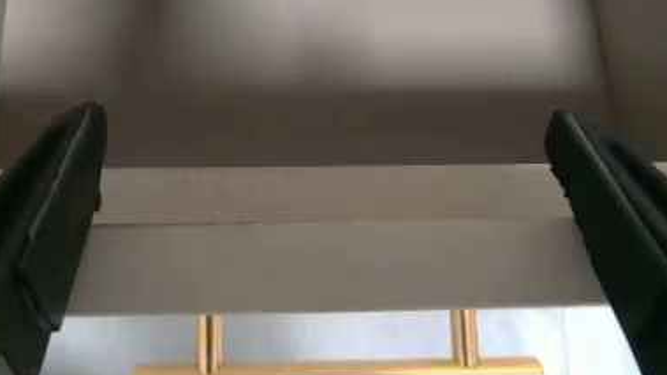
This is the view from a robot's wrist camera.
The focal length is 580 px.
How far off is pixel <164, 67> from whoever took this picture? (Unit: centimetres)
About 28.3 centimetres.
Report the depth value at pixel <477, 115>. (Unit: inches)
About 11.7 inches.
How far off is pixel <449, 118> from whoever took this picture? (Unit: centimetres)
About 29.4 centimetres.
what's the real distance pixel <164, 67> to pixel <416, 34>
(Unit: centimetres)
About 13.1 centimetres.
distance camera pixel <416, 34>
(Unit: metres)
About 0.300 metres.
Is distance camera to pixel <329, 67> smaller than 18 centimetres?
No.
